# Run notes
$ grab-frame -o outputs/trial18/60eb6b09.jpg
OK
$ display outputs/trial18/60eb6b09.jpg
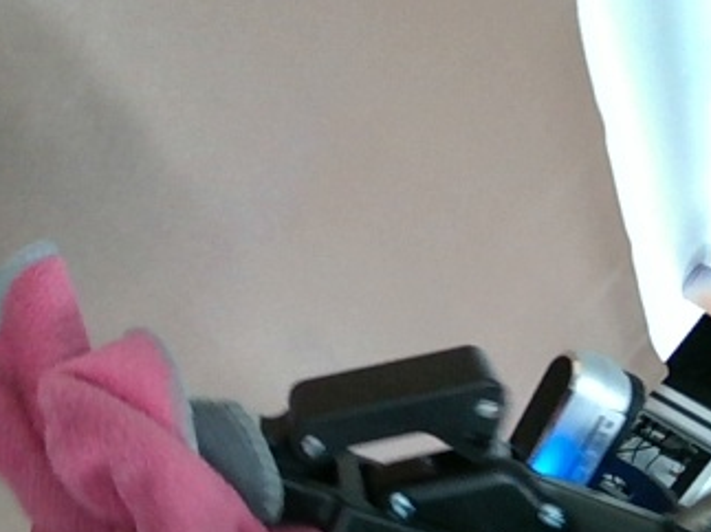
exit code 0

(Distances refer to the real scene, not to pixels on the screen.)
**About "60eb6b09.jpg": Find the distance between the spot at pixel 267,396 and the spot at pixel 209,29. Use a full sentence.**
The spot at pixel 209,29 lies at a distance from the spot at pixel 267,396 of about 27.9 centimeters.

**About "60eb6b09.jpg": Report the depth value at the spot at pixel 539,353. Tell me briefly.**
The depth of the spot at pixel 539,353 is 92.1 centimeters.

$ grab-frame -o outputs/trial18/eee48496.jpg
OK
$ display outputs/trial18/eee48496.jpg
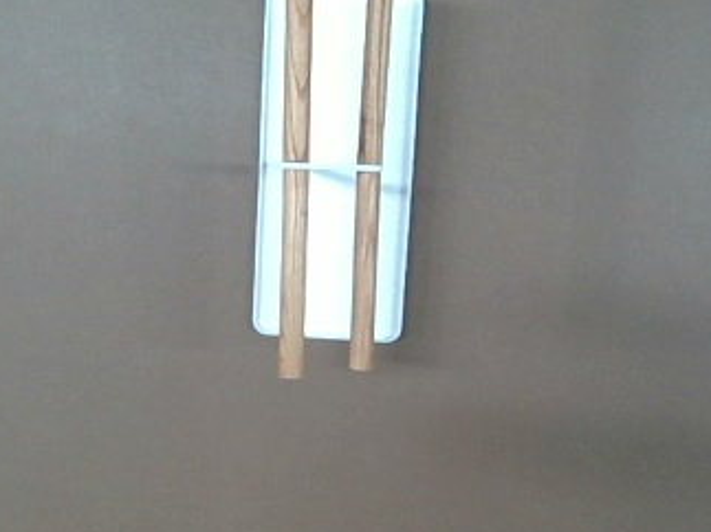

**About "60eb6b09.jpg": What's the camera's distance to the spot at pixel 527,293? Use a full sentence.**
The spot at pixel 527,293 appears at a camera distance of 85.1 centimeters.

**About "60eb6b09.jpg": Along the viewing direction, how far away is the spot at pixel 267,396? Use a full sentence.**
The distance from the camera to the spot at pixel 267,396 is 64.1 centimeters.

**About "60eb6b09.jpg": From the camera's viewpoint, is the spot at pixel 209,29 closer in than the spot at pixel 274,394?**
yes

